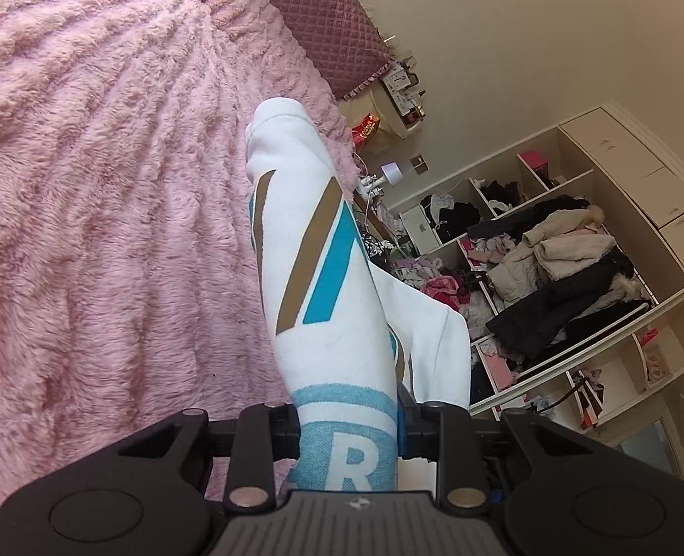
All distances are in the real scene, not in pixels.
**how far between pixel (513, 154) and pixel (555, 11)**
128.7 centimeters.

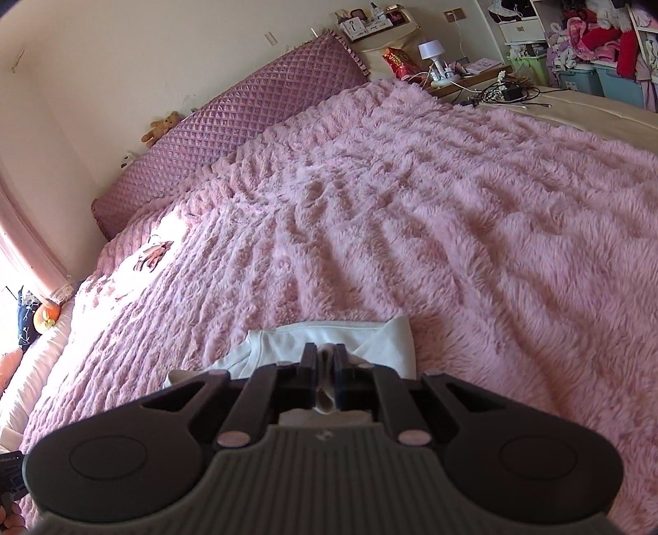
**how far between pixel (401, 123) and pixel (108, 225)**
205.9 centimeters.

